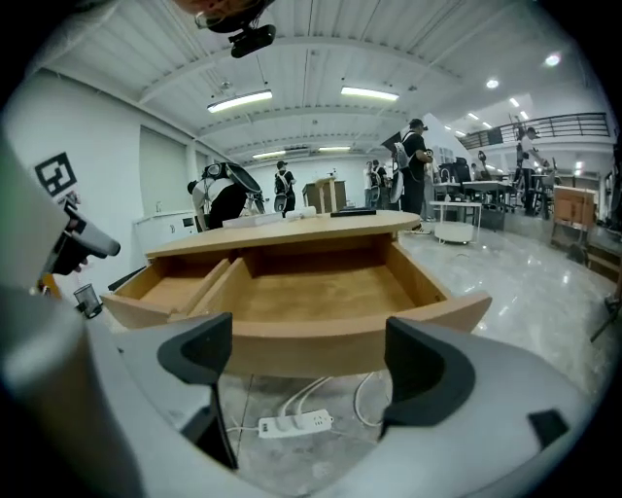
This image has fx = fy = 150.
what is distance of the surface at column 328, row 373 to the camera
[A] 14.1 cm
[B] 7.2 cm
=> [A]
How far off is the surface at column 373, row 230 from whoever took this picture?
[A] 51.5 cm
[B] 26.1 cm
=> [B]
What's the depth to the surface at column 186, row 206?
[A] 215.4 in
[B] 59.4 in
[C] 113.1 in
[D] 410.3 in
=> [C]
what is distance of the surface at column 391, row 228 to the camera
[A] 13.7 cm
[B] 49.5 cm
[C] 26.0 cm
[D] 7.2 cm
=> [C]
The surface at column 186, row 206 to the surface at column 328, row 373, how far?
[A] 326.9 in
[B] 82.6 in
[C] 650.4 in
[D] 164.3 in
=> [D]
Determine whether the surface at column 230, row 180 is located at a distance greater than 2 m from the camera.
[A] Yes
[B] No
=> [B]
